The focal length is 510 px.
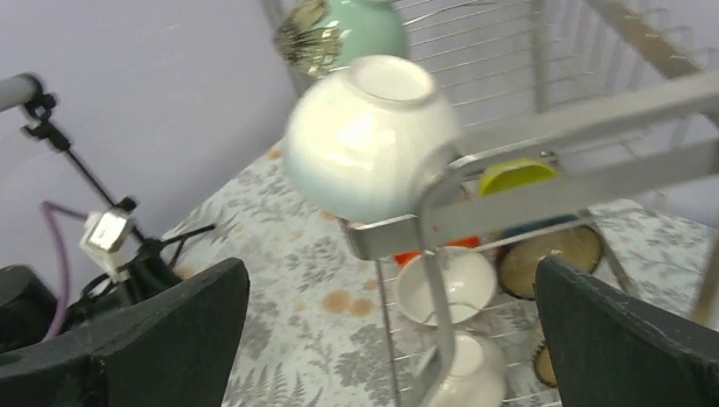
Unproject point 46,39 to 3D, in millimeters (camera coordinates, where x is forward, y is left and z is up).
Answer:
(733, 439, 231)

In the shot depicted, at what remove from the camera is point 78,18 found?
0.752 m

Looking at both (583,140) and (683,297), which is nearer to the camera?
(583,140)

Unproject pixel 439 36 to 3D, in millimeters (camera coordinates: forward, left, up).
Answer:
(732, -118, 244)

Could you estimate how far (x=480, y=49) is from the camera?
70.0cm

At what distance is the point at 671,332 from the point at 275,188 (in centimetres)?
87.2

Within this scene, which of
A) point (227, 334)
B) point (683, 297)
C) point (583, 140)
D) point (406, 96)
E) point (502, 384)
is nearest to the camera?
point (227, 334)

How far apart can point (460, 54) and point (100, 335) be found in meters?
0.710

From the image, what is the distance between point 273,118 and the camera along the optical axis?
1072mm

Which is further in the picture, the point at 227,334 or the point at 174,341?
the point at 227,334

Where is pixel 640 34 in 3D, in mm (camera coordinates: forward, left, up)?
(365, -212, 128)

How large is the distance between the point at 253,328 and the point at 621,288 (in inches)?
19.49

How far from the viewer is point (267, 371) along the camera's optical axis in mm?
666

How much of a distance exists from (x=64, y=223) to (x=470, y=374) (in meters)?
0.688

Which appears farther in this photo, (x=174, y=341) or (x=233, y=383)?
(x=233, y=383)

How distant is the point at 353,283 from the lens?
729 mm

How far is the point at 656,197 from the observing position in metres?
0.682

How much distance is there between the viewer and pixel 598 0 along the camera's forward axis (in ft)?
1.381

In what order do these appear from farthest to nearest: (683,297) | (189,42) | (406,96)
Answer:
(189,42), (683,297), (406,96)

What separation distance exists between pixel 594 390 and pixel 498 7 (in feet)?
1.957

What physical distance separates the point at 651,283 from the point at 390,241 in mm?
478

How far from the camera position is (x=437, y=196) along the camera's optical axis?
251mm

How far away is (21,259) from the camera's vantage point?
31.89 inches
